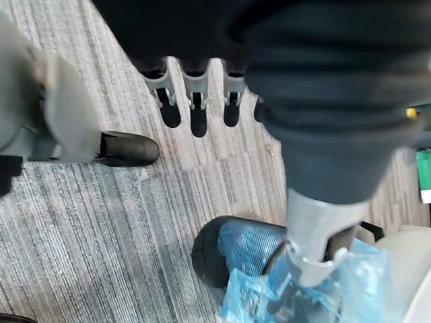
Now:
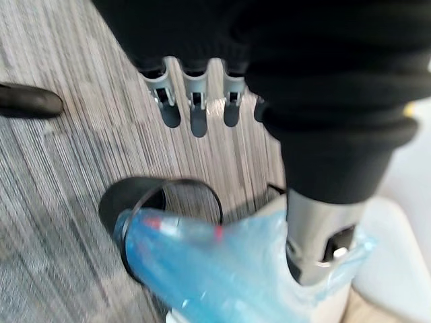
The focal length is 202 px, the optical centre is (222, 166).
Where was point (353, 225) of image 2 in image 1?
on the gripper
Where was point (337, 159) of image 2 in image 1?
on the gripper
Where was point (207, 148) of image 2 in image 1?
hidden
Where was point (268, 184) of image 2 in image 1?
hidden
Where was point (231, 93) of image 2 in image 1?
on the gripper
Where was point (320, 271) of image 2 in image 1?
on the gripper
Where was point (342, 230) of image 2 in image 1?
on the gripper
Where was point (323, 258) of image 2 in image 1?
on the gripper
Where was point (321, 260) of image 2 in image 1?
on the gripper
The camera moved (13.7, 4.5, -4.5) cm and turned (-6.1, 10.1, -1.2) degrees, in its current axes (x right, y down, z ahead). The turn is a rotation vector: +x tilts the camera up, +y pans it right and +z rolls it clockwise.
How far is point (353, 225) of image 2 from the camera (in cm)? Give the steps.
Match in image 1: it moves with the camera, so can't triangulate
Estimated depth ≈ 6.3 cm
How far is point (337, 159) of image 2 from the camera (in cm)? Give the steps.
Match in image 1: it moves with the camera, so can't triangulate
Estimated depth ≈ 5.0 cm
